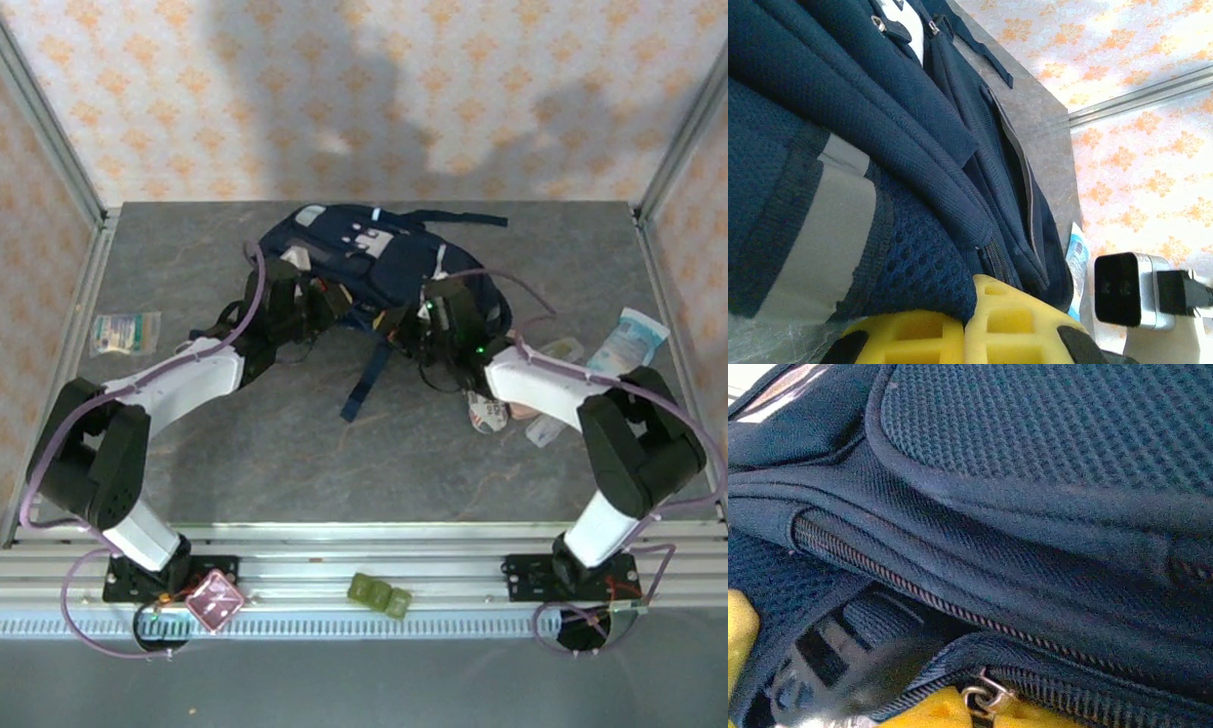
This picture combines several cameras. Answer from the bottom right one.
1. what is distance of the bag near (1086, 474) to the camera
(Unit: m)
Approximately 0.061 m.
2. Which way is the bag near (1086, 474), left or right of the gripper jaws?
Right.
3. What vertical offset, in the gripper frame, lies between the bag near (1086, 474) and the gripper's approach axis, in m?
Up 0.058 m.
